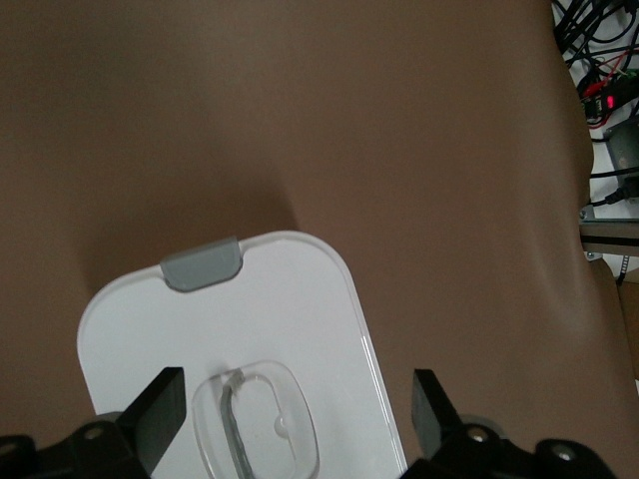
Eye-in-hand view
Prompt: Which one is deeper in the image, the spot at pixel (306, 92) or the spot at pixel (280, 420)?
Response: The spot at pixel (306, 92)

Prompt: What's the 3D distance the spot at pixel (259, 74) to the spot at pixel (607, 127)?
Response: ~51.2 centimeters

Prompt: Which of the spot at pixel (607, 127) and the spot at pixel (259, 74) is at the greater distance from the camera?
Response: The spot at pixel (607, 127)

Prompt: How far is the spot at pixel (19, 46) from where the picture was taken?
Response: ~42.0 centimeters

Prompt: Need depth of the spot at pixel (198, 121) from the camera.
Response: ~45.7 centimeters

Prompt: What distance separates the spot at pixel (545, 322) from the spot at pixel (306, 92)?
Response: ~46.5 centimeters

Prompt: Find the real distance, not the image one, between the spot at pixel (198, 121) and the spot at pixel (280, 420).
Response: ~34.2 centimeters

